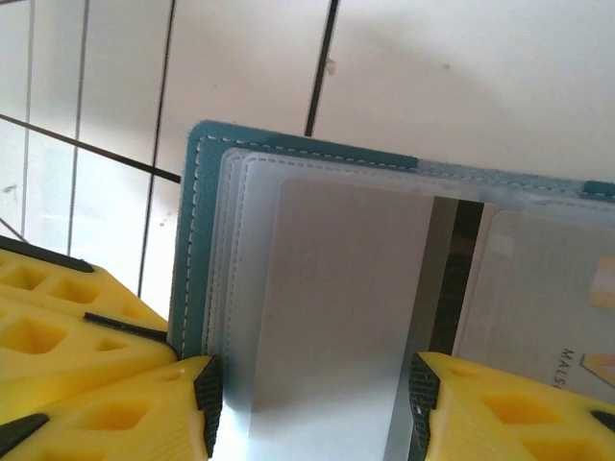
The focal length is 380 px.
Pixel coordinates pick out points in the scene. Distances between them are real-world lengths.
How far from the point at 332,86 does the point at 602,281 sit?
0.096m

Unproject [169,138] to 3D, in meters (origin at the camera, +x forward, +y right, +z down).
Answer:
(0.191, -0.070, -0.049)

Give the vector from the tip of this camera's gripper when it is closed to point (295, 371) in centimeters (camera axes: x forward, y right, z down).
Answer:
(-0.3, -0.5, -0.2)

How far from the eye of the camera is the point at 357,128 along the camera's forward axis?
126 millimetres

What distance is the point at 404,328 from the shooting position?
9.2 centimetres

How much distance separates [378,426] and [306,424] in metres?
0.019

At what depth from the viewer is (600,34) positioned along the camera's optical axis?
0.283 ft

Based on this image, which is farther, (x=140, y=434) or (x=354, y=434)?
(x=354, y=434)

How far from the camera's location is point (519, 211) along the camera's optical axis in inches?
3.44

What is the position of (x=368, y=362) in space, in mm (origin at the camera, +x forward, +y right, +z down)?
(92, 15, 31)

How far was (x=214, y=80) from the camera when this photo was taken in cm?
16.8

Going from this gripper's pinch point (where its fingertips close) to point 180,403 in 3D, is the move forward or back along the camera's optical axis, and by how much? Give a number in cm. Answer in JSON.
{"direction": "back", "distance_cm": 2.5}

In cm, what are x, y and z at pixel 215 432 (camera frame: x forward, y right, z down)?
(8.9, -2.2, 4.7)

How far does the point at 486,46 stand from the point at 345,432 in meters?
0.108

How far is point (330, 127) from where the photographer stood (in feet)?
0.434

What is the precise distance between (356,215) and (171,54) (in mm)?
156

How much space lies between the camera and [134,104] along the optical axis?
211 mm

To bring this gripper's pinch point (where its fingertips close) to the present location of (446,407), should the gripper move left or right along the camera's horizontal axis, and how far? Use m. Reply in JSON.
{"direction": "right", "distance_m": 0.024}

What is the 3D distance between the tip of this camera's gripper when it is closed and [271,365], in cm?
1.2

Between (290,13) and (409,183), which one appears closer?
(409,183)

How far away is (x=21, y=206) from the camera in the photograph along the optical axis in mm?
337

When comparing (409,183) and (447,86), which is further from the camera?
(447,86)

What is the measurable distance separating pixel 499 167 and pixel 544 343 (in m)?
0.045

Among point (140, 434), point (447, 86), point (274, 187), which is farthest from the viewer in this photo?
point (447, 86)

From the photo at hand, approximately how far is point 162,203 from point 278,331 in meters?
0.136

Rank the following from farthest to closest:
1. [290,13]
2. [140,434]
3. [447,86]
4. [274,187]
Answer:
[290,13], [447,86], [274,187], [140,434]

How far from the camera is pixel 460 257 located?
0.296 ft
